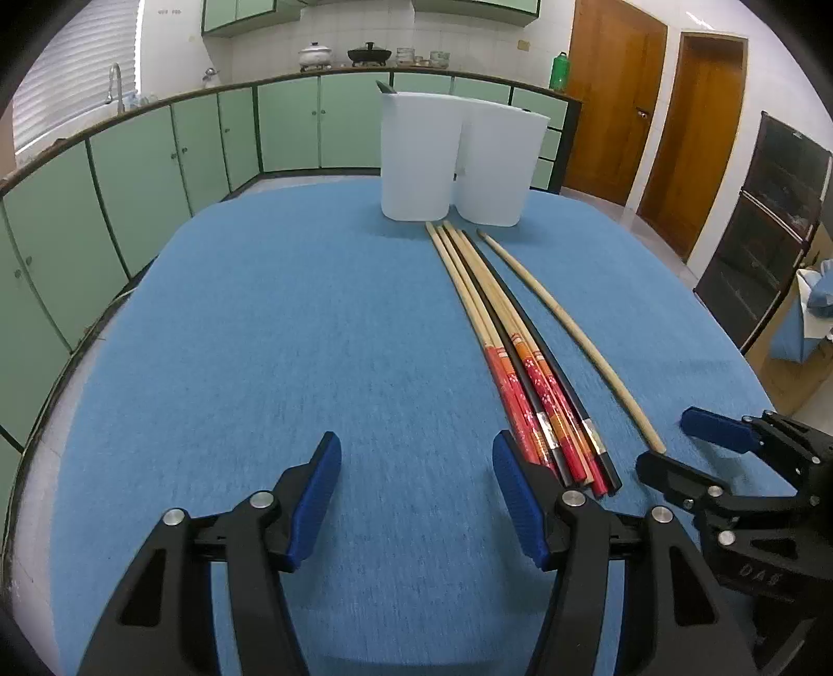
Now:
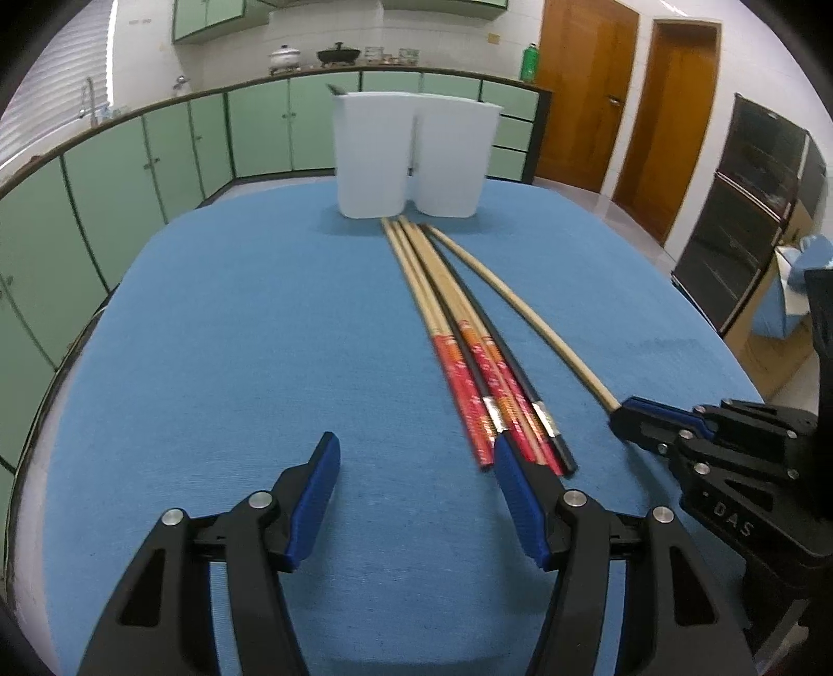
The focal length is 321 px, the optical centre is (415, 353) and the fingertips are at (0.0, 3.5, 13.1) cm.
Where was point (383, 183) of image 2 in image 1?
[429, 186]
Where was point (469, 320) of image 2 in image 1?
[521, 334]
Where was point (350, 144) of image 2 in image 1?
[398, 144]
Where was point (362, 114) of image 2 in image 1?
[412, 115]
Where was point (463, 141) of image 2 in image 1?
[510, 149]
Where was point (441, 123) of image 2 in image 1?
[490, 129]
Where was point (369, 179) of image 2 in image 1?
[415, 181]
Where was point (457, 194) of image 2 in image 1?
[501, 202]
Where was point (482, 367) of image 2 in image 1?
[535, 382]
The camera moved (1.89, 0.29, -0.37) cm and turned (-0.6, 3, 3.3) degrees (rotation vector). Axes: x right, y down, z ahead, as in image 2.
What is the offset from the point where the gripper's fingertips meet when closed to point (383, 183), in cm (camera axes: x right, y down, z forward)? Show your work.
Same point in image 1: (429, 186)
Lens distortion: too large to triangulate
Estimated depth ≈ 25.3 cm
Right of the camera ≈ -2.9 cm
Down from the camera ≈ -15.0 cm
From the fingertips = (right, down, depth) - fingertips = (-2.9, -15.0, 25.3) - (0.0, 3.5, 13.1) = (-2.9, -18.5, 12.2) cm
Between the fingers? no
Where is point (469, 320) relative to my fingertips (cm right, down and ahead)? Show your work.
Same point in image 1: (521, 334)
Lens distortion: too large to triangulate
Estimated depth ≈ 18.5 cm
Right of the camera = (x - centre x) * depth / focal length = (469 - 415) * 18.5 / 321 = 3.1 cm
Down from the camera = (y - centre y) * depth / focal length = (320 - 353) * 18.5 / 321 = -1.9 cm
From the fingertips = (right, down, depth) - fingertips = (3.1, -1.9, 18.5) - (0.0, 3.5, 13.1) = (3.1, -5.4, 5.4) cm
Between the fingers? no
